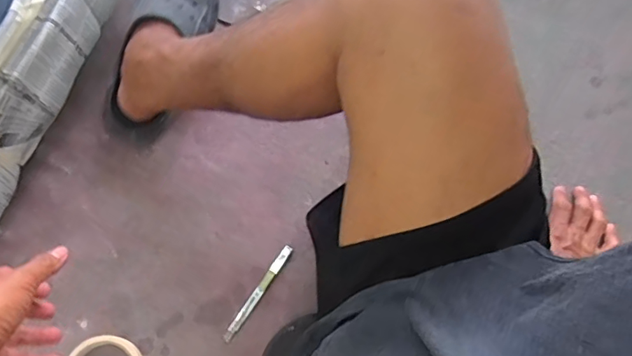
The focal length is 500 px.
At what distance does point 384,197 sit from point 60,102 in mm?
456

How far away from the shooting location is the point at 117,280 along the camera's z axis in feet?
2.04

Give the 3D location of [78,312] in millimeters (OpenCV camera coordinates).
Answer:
(-299, 169, 602)

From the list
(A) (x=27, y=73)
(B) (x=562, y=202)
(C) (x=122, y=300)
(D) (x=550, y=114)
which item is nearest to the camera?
(A) (x=27, y=73)

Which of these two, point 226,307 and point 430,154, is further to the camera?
point 226,307

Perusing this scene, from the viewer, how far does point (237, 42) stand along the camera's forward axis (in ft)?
1.62

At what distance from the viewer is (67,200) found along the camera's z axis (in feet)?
2.14

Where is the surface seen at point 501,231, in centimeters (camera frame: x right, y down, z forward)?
(15.2, 4.5, 43.1)

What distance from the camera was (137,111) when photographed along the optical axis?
634 mm

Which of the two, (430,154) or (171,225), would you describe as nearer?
(430,154)

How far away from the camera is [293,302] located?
2.033ft

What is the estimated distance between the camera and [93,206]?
65.3 centimetres

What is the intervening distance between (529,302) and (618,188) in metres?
0.48

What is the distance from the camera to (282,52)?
0.46 metres

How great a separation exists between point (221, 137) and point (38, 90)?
0.24 metres

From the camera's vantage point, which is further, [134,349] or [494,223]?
[134,349]

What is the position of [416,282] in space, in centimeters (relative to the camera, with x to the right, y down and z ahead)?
(8.2, 8.6, 42.2)

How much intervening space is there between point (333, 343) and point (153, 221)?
32.0 cm

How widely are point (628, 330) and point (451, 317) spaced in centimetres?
15.3

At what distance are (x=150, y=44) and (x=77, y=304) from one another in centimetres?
33.9

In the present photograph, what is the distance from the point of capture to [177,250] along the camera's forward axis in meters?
0.64

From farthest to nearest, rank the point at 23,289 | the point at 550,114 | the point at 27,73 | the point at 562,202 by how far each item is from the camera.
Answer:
1. the point at 550,114
2. the point at 562,202
3. the point at 27,73
4. the point at 23,289

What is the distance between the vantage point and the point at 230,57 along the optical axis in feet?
1.63
